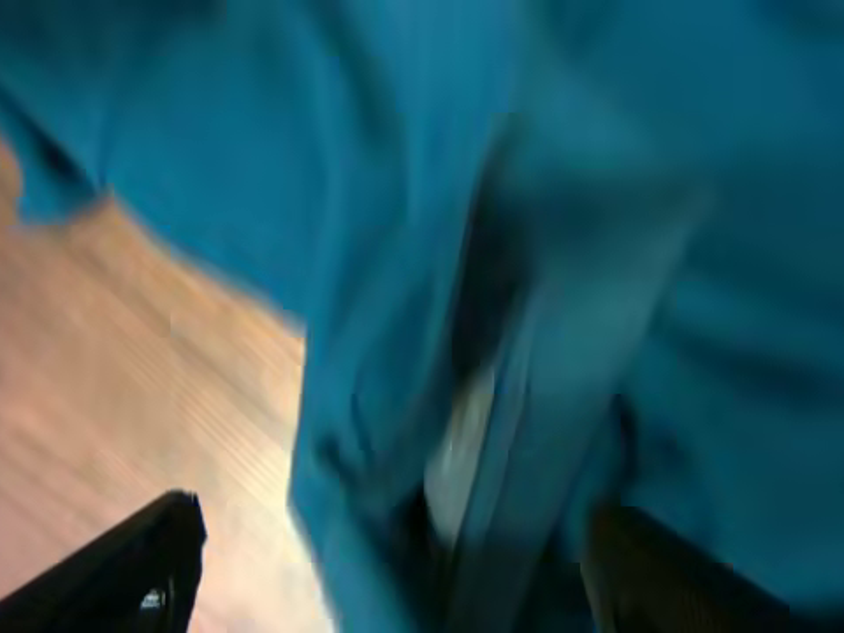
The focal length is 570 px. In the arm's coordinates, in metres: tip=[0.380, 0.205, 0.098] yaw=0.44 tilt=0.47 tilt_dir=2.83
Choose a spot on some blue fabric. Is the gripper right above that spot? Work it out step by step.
Blue fabric: at (612, 196)
Where the gripper would land: (491, 397)
Error right in the picture: about 0.032 m
Error up in the picture: about 0.061 m
Picture right, in the arm's axes = (cos(yaw), sin(yaw)) = (cos(0.44), sin(0.44)) = (0.905, 0.426)
Picture up, in the arm's axes = (-sin(yaw), cos(yaw)) = (-0.426, 0.905)
Move = error right * picture right + error up * picture up = 0.032 * (0.905, 0.426) + 0.061 * (-0.426, 0.905) = (0.003, 0.069) m
Target = tip + move = (0.380, 0.205) + (0.003, 0.069) = (0.383, 0.274) m
Distance to move = sqrt(0.003^2 + 0.069^2) = 0.069 m
Lined up (within 0.02 m)? 0.069 >= 0.02, so no
